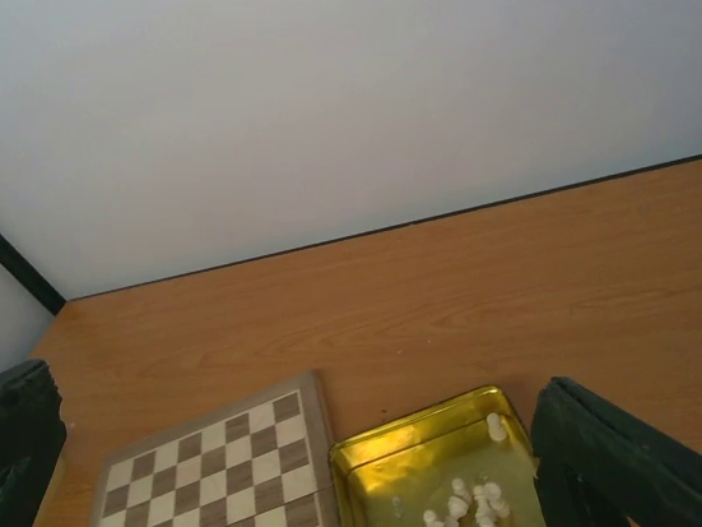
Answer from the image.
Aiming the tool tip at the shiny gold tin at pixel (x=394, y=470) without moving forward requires 3.5 inches to the right and 14.0 inches down.
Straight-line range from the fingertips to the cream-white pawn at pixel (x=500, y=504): 15.6 inches.
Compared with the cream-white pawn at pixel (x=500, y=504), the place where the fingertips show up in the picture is higher.
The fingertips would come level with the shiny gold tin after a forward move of 9.3 inches.
